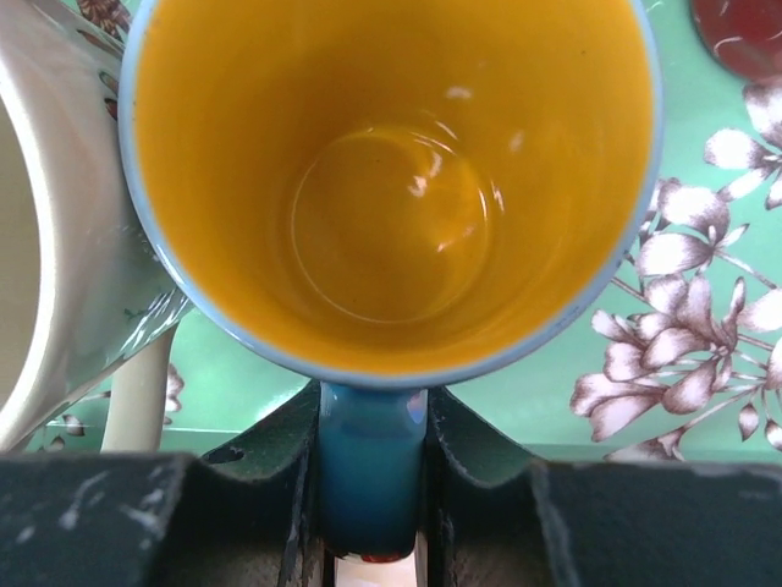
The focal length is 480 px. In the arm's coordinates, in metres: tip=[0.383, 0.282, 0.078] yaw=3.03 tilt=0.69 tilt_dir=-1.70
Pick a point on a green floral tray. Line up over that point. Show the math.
Green floral tray: at (721, 147)
Going straight down, the gripper lands at: (378, 362)
Offset right in the image ≈ 0.137 m
Offset up in the image ≈ 0.073 m
Image right, in the arm's axes = (cos(yaw), sin(yaw)) = (cos(3.03), sin(3.03)) = (-0.994, 0.111)
Image up, in the arm's axes = (-sin(yaw), cos(yaw)) = (-0.111, -0.994)
Move = offset right * image right + offset up * image up = 0.137 * (-0.994, 0.111) + 0.073 * (-0.111, -0.994) = (-0.144, -0.057) m
New position = tip + move = (0.383, 0.282) + (-0.144, -0.057) = (0.239, 0.225) m
Distance to move = sqrt((-0.144)^2 + (-0.057)^2) = 0.155 m
Lined up before moving (within 0.02 m)? 0.155 >= 0.02, so no
